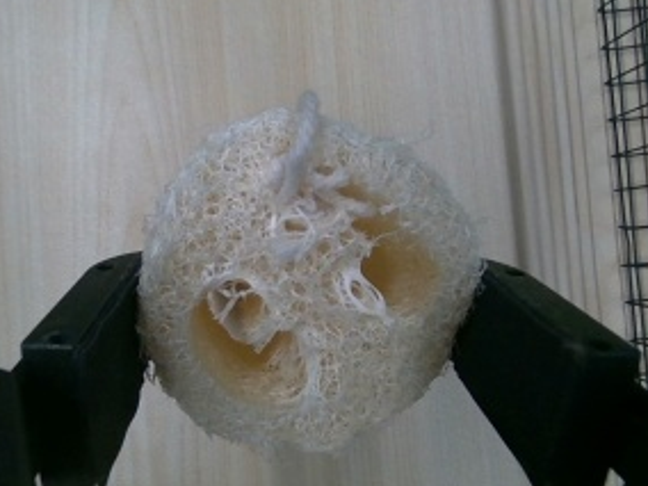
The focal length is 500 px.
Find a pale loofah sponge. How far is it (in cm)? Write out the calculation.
Pixel: (311, 265)
Opposite edges: (218, 434), (379, 139)
Size in pixels = √((379 − 218)² + (434 − 139)²) = 336 px
Physical size ≈ 5.1 cm
Depth = focal length × physical size ÷ size in pixels = 500 × 5.1 ÷ 336 = 7.6 cm
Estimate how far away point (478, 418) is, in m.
0.179
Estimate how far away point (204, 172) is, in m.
0.070
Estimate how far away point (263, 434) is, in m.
0.077
